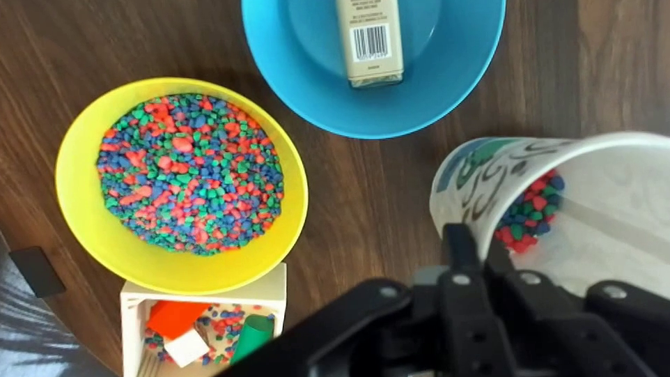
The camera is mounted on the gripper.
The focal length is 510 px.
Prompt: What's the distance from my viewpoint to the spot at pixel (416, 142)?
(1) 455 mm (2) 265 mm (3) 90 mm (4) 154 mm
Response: (1) 455 mm

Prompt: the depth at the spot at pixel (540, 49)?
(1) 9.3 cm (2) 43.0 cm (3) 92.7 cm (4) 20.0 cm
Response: (2) 43.0 cm

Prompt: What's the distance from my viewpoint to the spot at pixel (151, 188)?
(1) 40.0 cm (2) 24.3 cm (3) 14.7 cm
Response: (1) 40.0 cm

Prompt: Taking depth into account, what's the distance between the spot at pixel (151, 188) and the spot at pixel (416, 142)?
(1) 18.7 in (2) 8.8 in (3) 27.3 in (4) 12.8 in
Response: (2) 8.8 in

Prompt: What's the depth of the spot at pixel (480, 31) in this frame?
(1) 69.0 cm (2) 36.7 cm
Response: (2) 36.7 cm

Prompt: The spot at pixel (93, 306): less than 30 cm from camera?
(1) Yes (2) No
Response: (2) No

